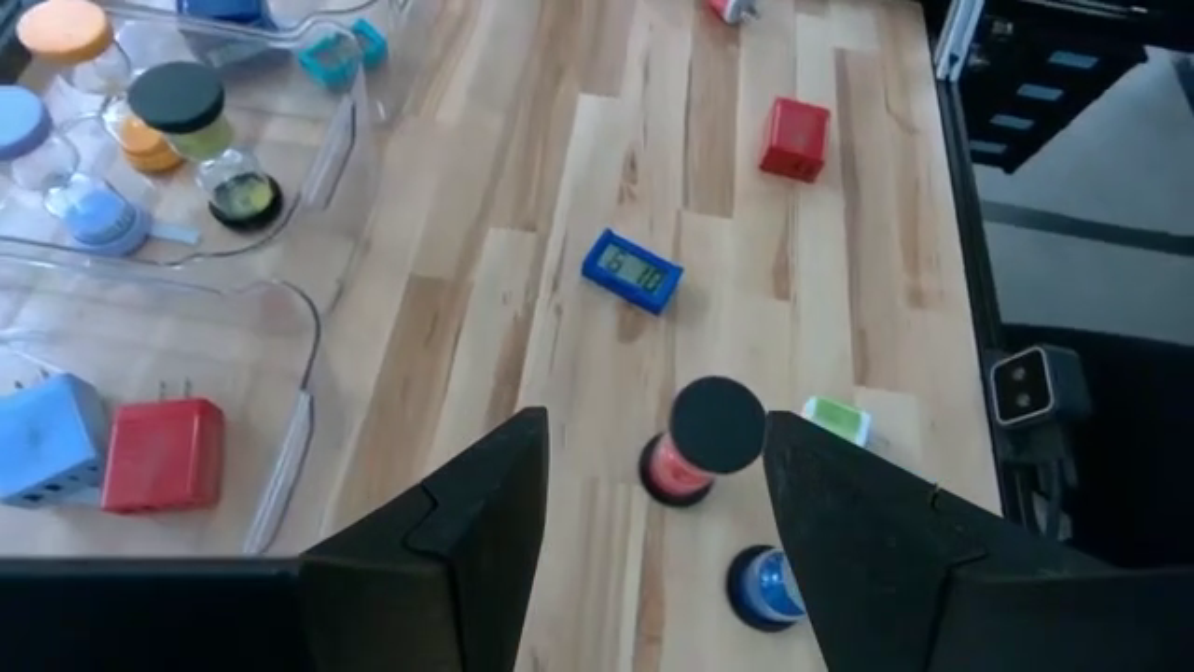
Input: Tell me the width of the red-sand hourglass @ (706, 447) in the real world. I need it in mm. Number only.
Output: 39
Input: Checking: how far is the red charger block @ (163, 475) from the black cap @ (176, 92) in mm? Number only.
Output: 204
